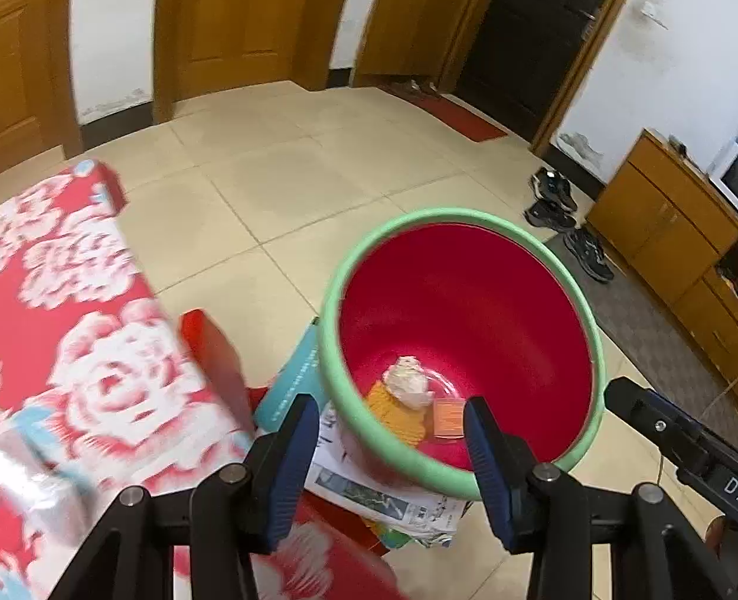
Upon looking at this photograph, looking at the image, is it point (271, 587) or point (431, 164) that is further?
point (431, 164)

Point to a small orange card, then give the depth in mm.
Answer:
(447,419), 425 mm

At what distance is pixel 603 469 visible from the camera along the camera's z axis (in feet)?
2.490

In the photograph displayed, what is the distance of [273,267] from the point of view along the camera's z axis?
95.5cm

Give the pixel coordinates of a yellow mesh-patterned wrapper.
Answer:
[394, 419]

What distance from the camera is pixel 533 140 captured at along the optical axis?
194.3 cm

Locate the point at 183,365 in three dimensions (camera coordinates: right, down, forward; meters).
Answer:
(-0.099, 0.033, 0.173)

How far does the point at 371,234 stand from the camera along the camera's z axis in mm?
295

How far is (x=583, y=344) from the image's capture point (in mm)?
290

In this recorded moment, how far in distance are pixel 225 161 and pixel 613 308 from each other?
1.574 metres

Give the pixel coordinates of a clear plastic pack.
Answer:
(28, 481)

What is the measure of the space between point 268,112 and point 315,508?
167.1 cm

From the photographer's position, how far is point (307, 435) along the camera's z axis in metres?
0.107

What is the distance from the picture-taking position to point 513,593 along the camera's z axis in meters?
0.536

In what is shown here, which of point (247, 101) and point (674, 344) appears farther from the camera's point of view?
point (247, 101)

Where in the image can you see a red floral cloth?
[105,363]

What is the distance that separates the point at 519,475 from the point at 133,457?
166 mm

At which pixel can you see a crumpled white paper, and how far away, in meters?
(409, 383), 0.437 meters

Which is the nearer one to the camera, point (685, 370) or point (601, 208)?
point (685, 370)

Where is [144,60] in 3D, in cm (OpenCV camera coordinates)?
(-95.1, -99.2, 104.9)

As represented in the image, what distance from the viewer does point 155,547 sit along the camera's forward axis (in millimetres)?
57

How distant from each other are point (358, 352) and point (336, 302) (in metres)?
0.189
